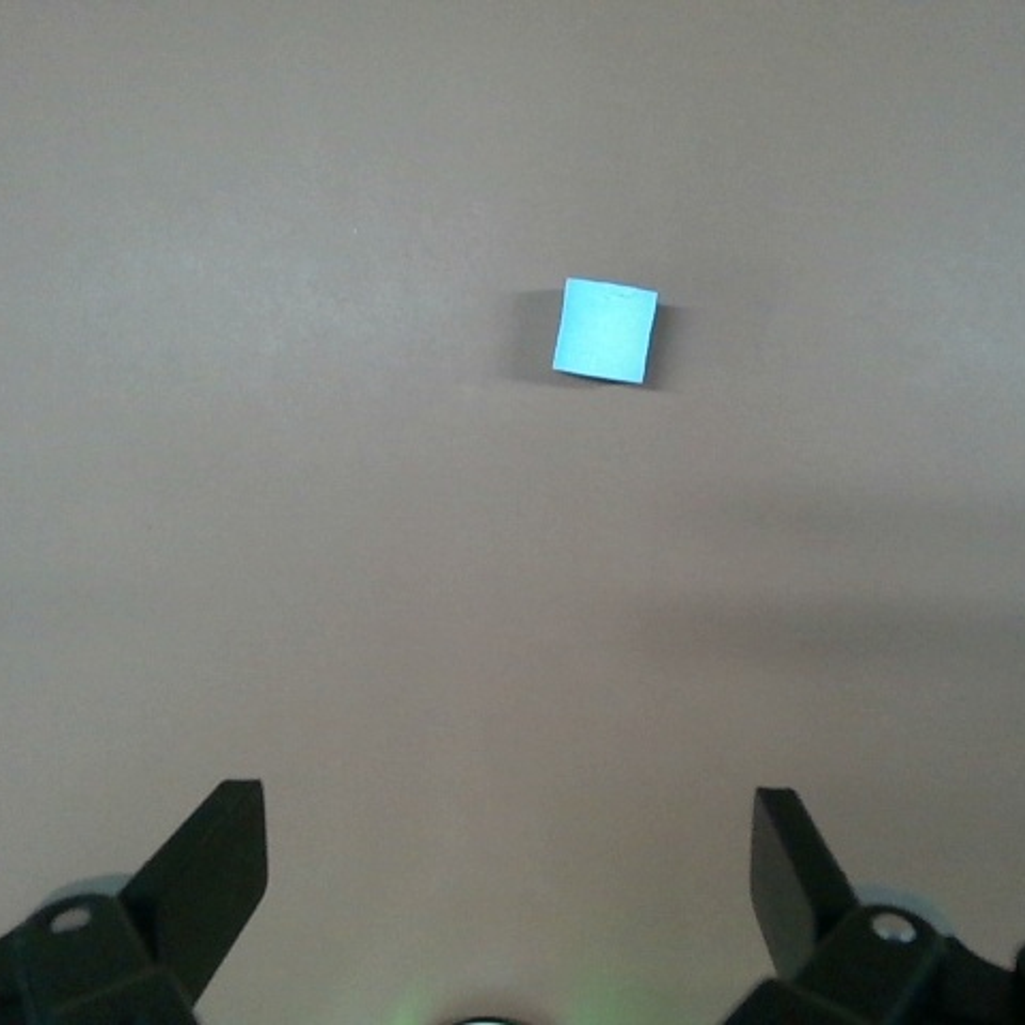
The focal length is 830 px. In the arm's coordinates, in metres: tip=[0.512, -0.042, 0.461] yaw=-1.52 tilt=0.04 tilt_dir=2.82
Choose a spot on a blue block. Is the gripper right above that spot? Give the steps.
Blue block: at (609, 334)
Spot straight below the gripper: (557, 529)
Error right in the image ≈ 0.038 m
Error up in the image ≈ 0.137 m
Image right, in the arm's axes = (cos(yaw), sin(yaw)) = (cos(-1.52), sin(-1.52)) = (0.051, -0.999)
Image up, in the arm's axes = (-sin(yaw), cos(yaw)) = (0.999, 0.051)
Move = error right · image right + error up · image up = 0.038 · (0.051, -0.999) + 0.137 · (0.999, 0.051) = (0.139, -0.031) m
Target = tip + move = (0.512, -0.042) + (0.139, -0.031) = (0.651, -0.073) m
Length of the move = √(0.139² + (-0.031)²) = 0.142 m
Lined up (within 0.02 m)? 0.142 ≥ 0.02, so no
